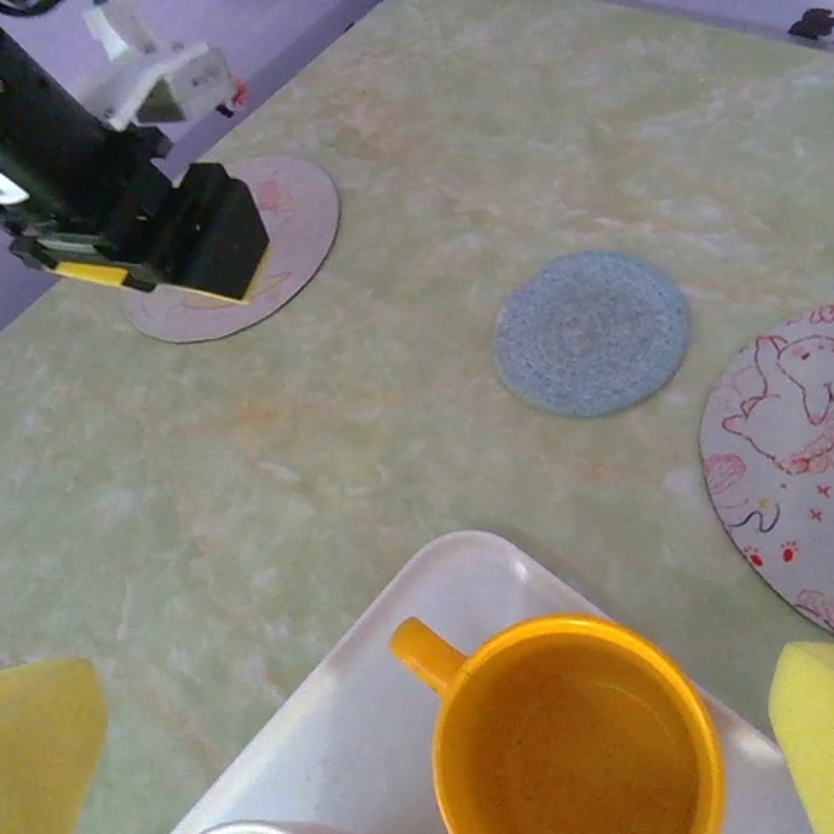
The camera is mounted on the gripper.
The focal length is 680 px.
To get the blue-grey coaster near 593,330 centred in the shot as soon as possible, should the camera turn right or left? Right
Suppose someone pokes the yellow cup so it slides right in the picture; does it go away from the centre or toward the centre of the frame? Away from the centre
